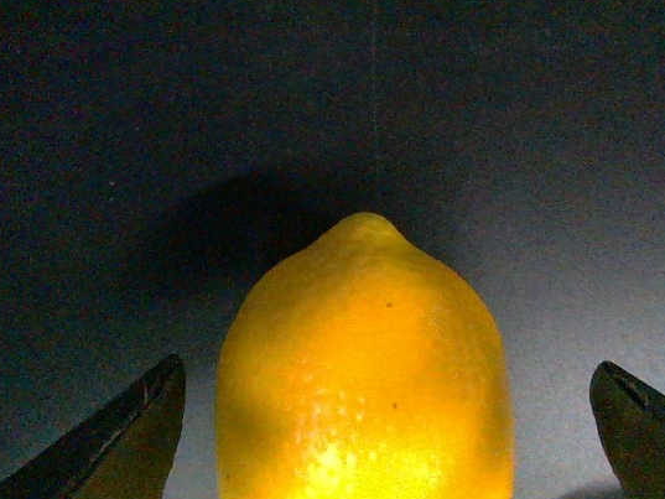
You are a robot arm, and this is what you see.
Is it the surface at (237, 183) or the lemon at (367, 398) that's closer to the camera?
The lemon at (367, 398) sits closer.
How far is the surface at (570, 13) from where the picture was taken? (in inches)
About 5.6 inches from the camera.
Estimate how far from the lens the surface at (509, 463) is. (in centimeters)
Somewhere near 9.1 centimeters.
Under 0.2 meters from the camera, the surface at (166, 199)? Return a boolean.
True
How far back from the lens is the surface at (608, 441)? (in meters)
Maybe 0.092 meters.
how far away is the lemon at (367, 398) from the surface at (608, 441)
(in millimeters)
Roughly 51 millimeters in a straight line.
